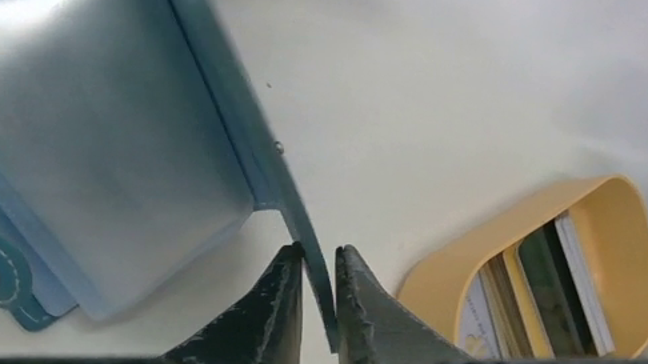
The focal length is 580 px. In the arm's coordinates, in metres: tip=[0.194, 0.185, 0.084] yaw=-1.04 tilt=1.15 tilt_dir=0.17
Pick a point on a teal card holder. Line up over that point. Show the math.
Teal card holder: at (191, 198)
Where the gripper would land: (188, 259)
Offset right in the image ~ -0.020 m
Offset up in the image ~ 0.017 m
Image right, in the arm's axes = (cos(yaw), sin(yaw)) = (cos(-1.04), sin(-1.04)) = (0.506, -0.862)
Image up, in the arm's axes = (-sin(yaw), cos(yaw)) = (0.862, 0.506)
Move = offset right * image right + offset up * image up = -0.020 * (0.506, -0.862) + 0.017 * (0.862, 0.506) = (0.005, 0.026) m
Goal = tip + move = (0.194, 0.185) + (0.005, 0.026) = (0.199, 0.211) m
Distance to move = sqrt(0.005**2 + 0.026**2) = 0.026 m
Lined up already (within 0.02 m)? 0.026 >= 0.02, so no
